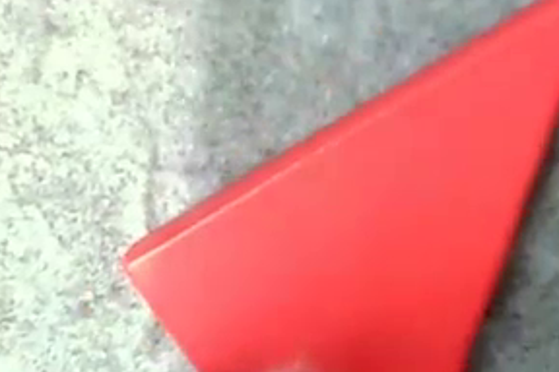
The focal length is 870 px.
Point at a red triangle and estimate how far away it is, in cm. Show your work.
Pixel: (387, 262)
Edge pixels: (217, 192), (493, 296)
Span in the image = sqrt((493 - 217)**2 + (296 - 192)**2) = 295 px
Physical span ~ 4.0 cm
Distance = focal length * physical span / span in the image = 870 * 4.0 / 295 = 11.8 cm
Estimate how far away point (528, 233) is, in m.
0.120
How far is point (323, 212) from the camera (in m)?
0.117
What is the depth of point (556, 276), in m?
0.122
